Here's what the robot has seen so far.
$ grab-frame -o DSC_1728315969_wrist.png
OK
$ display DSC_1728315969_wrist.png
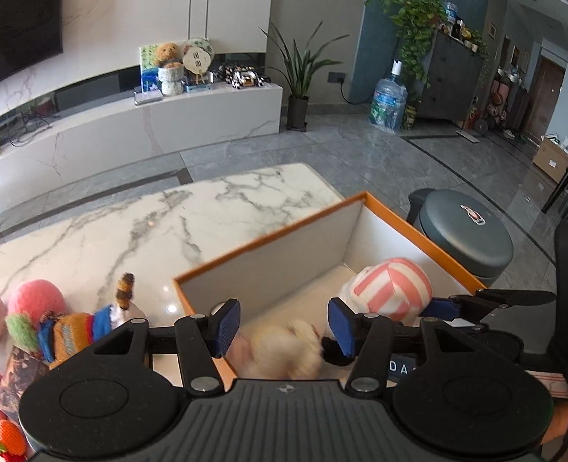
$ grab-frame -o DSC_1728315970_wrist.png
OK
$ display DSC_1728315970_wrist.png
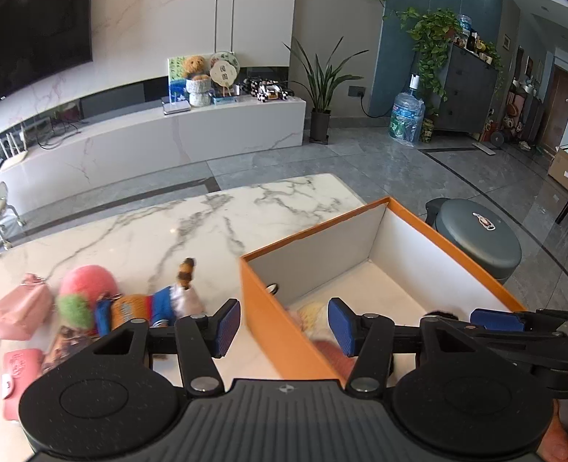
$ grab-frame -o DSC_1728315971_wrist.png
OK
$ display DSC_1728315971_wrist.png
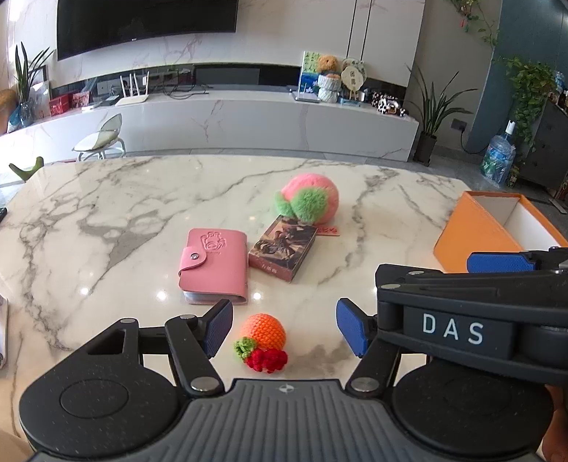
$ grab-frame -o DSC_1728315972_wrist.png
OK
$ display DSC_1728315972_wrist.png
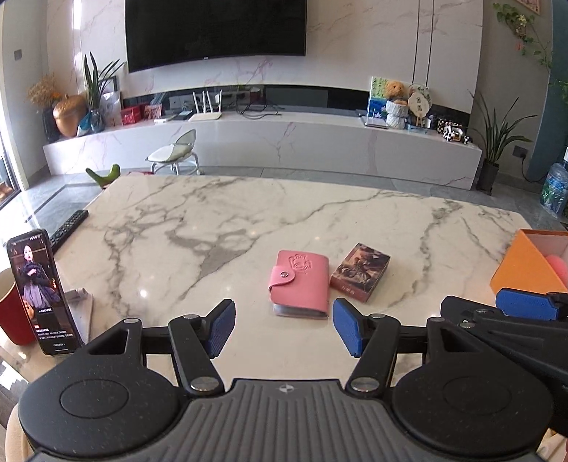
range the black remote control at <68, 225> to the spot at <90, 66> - 1927 mm
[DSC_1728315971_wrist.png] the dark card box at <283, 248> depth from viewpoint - 323 mm
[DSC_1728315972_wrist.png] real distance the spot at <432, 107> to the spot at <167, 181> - 1705 mm
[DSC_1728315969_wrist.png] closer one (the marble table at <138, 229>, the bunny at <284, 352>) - The bunny
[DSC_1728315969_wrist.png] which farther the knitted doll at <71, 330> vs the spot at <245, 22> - The spot at <245, 22>
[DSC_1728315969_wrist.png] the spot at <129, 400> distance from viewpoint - 47 mm
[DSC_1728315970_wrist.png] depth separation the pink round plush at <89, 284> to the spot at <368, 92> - 1702 mm
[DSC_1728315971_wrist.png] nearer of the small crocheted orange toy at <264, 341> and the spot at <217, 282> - The small crocheted orange toy at <264, 341>
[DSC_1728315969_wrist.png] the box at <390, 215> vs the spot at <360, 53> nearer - The box at <390, 215>
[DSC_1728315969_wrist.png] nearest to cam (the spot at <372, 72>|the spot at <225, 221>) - The spot at <225, 221>
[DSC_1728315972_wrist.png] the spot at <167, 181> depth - 633 mm
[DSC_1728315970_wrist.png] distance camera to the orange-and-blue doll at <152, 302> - 263 mm
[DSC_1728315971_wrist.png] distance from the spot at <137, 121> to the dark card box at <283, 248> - 1458 mm
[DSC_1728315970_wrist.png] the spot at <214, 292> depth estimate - 341 mm
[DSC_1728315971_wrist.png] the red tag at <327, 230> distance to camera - 394 mm
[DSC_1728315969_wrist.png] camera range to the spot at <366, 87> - 2004 mm
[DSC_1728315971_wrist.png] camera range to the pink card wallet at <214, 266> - 296 mm
